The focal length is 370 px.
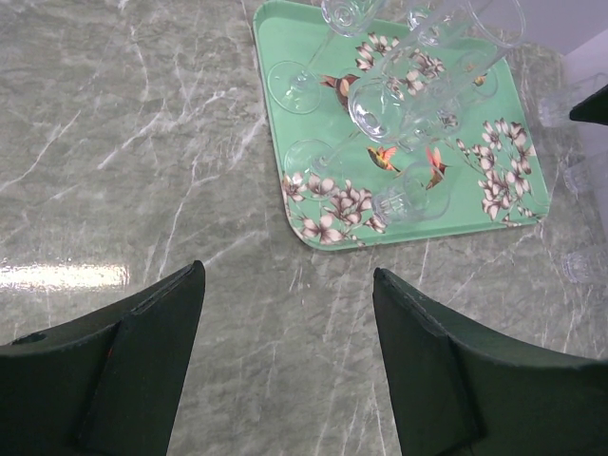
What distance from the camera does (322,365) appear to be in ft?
1.24

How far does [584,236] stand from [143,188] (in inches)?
27.06

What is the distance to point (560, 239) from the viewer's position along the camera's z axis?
1.944 feet

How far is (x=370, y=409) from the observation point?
1.277ft

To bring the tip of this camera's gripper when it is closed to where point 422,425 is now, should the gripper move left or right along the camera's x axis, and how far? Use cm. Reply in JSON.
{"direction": "right", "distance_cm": 3.5}

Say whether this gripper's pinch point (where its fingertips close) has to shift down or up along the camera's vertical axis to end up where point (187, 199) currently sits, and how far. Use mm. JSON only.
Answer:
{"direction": "up", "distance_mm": 48}

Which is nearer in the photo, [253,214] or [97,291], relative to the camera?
[97,291]

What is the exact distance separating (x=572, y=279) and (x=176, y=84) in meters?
0.64

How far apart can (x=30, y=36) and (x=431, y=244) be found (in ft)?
1.57

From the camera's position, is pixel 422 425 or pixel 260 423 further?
pixel 260 423

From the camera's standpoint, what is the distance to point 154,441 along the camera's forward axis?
4.05 inches

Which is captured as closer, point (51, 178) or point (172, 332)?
point (172, 332)

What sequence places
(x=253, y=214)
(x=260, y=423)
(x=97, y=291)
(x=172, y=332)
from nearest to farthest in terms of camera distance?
1. (x=172, y=332)
2. (x=97, y=291)
3. (x=260, y=423)
4. (x=253, y=214)

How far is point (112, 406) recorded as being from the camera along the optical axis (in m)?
0.08

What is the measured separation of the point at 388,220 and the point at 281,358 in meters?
0.20

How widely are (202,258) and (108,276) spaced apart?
81 mm

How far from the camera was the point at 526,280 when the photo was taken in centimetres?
53.7

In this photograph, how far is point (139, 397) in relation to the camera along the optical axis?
94 millimetres

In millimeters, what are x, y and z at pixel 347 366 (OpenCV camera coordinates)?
(47, 143, 389)

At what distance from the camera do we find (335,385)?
14.94 inches

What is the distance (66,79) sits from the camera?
33.9 cm

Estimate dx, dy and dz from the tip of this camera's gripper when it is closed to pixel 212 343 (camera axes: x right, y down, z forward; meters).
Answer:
(-0.077, 0.086, 0.190)

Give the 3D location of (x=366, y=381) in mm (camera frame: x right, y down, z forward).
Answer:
(68, 161, 394)

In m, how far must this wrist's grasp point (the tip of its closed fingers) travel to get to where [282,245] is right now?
0.24

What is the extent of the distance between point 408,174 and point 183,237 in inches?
11.43

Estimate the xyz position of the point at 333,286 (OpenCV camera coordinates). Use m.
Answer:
(0.034, 0.061, 0.404)

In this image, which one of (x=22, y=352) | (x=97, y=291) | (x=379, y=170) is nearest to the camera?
(x=22, y=352)
